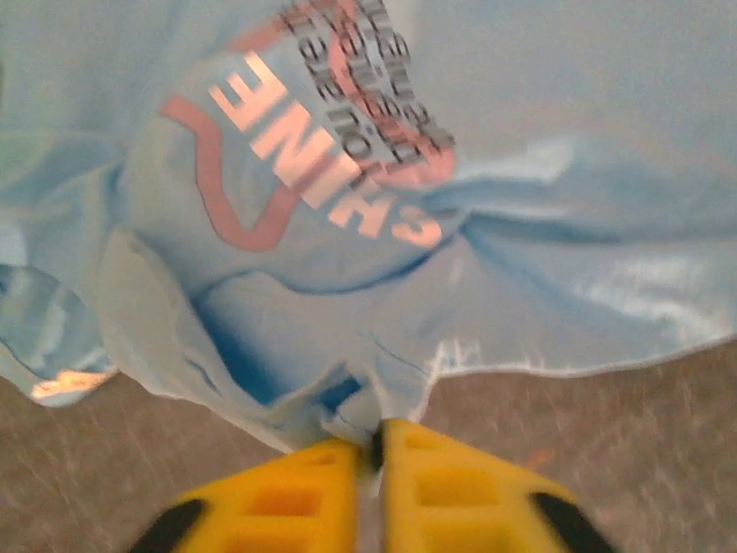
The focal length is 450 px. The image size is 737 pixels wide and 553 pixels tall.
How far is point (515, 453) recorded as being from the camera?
0.24 metres

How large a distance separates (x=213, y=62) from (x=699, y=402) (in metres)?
0.32

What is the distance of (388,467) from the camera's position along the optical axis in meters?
0.07

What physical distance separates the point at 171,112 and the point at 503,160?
17.4 centimetres

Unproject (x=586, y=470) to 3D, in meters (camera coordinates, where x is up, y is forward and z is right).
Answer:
(-0.103, 0.241, 0.120)

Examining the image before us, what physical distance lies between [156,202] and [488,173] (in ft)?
0.56

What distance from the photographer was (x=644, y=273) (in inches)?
9.30

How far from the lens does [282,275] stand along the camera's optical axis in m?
0.22

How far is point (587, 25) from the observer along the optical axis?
26.1 cm

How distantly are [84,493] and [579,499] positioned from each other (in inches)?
10.37

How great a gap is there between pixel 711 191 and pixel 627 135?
0.06 meters

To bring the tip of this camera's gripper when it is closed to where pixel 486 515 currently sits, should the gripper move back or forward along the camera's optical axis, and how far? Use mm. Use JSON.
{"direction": "back", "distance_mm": 35}

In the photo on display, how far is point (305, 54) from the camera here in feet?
0.77

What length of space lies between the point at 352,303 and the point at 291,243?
0.04 m

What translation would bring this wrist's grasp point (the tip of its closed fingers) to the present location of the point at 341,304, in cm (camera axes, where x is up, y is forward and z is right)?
(2.1, 12.9, -1.2)

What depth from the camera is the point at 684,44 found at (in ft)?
0.86

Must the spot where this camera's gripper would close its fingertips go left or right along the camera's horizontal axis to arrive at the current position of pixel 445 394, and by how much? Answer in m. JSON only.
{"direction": "right", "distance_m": 0.043}

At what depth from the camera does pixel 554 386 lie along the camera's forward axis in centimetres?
24.6

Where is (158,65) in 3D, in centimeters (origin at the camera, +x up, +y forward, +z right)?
(11.7, 24.8, -11.3)

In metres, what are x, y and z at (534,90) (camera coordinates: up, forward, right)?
(0.105, 0.253, 0.097)

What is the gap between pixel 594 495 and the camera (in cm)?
23.9

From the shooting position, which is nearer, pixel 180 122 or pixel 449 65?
pixel 180 122

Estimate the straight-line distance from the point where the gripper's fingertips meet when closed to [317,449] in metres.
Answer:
0.02
